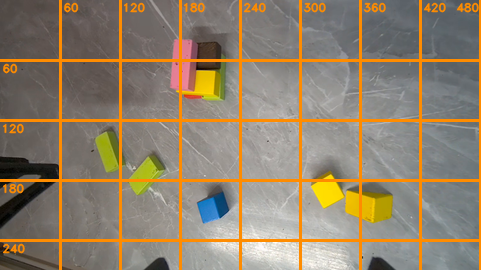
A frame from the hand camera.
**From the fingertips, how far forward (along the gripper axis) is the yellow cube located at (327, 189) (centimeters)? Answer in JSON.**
{"result_cm": 13.9}

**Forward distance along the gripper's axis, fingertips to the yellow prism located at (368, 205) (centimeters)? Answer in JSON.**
{"result_cm": 12.6}

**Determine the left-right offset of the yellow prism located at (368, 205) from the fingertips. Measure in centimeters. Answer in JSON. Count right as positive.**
{"right_cm": 12.1}

